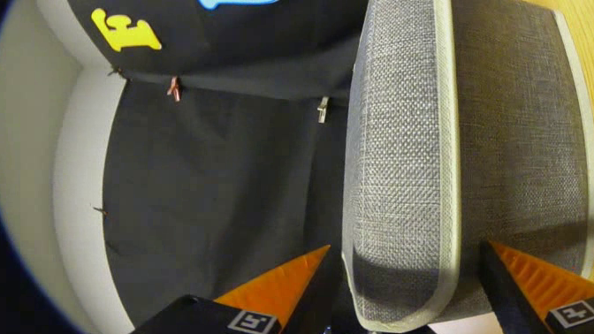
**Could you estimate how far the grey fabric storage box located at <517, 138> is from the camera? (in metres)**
0.131 m

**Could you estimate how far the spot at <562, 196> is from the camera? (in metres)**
0.127 m

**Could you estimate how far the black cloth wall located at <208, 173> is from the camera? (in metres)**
1.126 m

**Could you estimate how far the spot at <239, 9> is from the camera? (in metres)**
0.728 m

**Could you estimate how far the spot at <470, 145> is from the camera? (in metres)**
0.132 m

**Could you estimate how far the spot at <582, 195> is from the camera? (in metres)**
0.126 m

